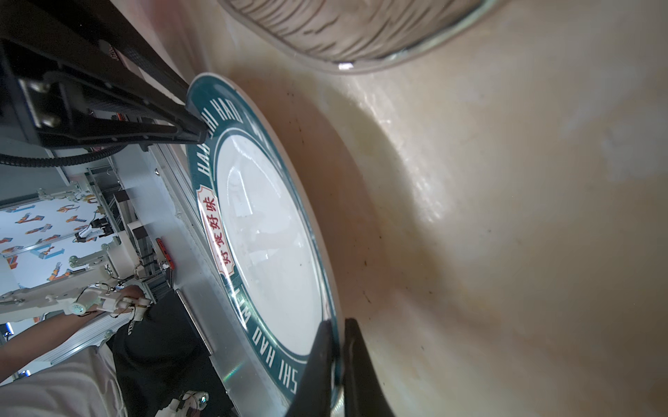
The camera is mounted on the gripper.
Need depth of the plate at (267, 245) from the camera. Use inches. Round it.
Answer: roughly 6 inches
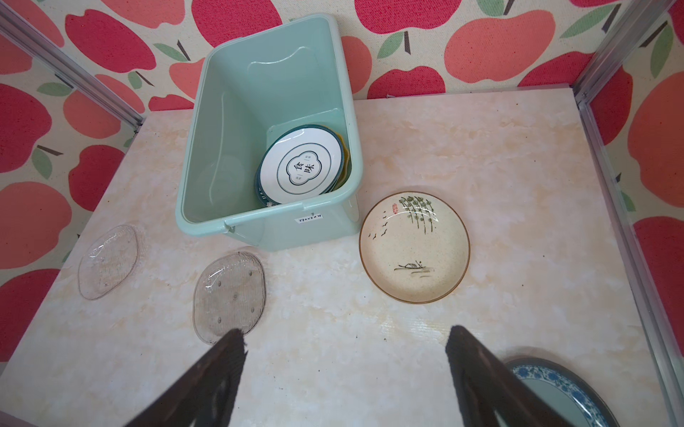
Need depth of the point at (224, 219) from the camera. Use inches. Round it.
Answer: roughly 12 inches
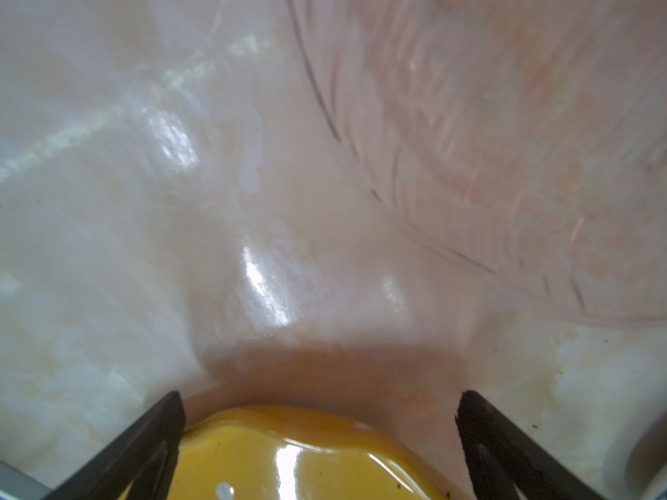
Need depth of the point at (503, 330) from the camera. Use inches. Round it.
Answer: roughly 4 inches
